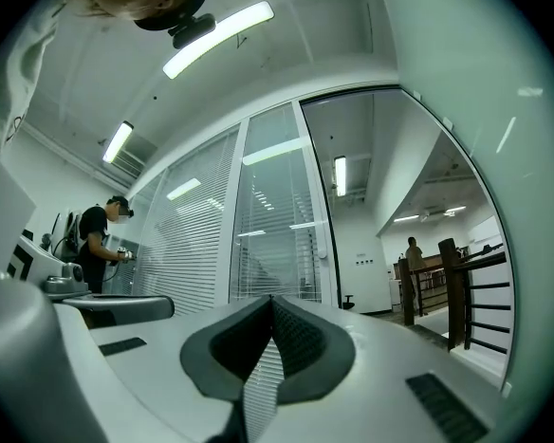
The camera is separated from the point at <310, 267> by 48.7 cm.
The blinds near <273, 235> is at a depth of 59.4 cm.
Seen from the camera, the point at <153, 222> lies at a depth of 111.2 cm.
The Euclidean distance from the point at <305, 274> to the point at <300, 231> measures 16.3 cm.
